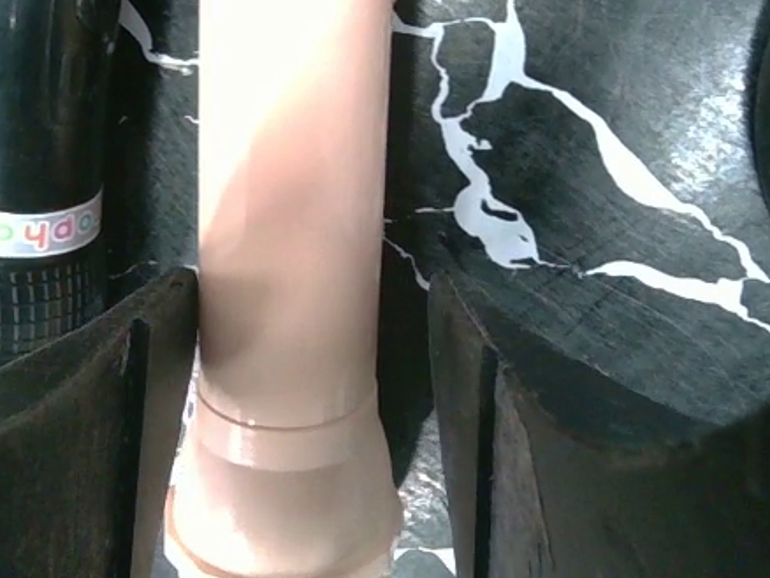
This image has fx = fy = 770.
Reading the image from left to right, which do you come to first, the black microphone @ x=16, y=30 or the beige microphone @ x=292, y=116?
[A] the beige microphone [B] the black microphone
B

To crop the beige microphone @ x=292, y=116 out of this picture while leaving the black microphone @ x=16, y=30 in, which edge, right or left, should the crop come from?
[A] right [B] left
A

